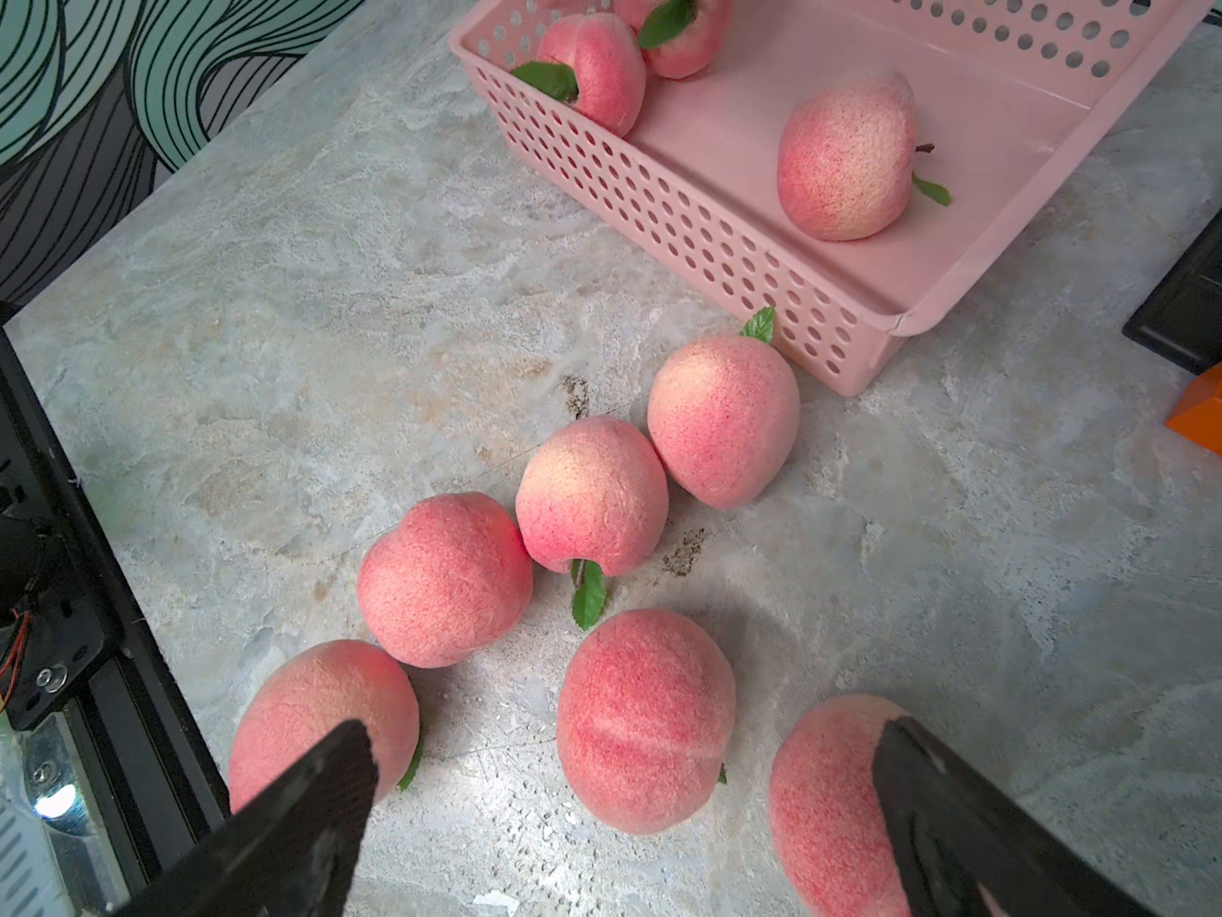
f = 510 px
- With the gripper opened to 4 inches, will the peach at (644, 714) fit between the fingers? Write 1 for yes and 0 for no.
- 1
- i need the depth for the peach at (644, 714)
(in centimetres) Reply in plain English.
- The z-distance from the camera to the peach at (644, 714) is 19.1 centimetres.
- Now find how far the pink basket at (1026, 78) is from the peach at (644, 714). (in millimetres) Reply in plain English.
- The Euclidean distance from the peach at (644, 714) to the pink basket at (1026, 78) measures 419 millimetres.
